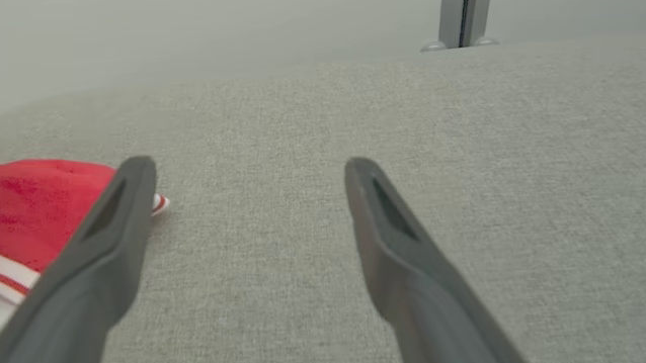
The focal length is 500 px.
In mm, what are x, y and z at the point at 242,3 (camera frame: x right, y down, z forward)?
(-107, -240, 642)

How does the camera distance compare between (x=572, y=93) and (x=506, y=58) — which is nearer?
(x=572, y=93)

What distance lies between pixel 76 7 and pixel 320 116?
48.4 centimetres

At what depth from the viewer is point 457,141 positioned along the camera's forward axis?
0.300 meters

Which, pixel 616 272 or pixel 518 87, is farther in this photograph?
pixel 518 87

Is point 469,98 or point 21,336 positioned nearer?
point 21,336

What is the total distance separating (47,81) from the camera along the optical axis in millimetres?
694

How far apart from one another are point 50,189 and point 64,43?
53.2cm

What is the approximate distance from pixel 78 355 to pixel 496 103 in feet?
1.016

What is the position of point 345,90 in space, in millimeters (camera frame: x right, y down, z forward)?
(17, -69, 372)

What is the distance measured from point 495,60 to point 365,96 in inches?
4.50

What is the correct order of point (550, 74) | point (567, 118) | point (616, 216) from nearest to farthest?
point (616, 216) < point (567, 118) < point (550, 74)

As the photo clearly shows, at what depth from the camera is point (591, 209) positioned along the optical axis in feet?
0.815

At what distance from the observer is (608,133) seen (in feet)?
0.967

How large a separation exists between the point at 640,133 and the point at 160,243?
27.0cm

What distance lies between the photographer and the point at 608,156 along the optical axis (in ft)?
0.913

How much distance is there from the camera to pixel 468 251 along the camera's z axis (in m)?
0.234

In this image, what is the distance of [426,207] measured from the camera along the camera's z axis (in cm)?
25.7

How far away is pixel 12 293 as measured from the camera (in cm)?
19.6

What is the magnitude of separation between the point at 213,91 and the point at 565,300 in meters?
0.284

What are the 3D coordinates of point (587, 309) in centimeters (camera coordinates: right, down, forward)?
(10.3, 5.0, 20.9)

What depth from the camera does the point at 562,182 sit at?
0.265m

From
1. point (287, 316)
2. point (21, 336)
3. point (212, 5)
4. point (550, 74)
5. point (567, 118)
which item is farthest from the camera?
point (212, 5)
